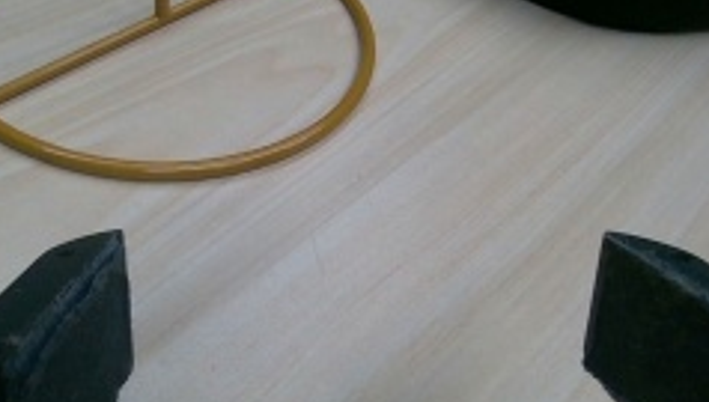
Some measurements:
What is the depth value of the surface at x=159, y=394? approximately 15.3 cm
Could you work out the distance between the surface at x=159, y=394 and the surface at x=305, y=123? approximately 10.8 cm
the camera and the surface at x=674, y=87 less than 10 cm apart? no
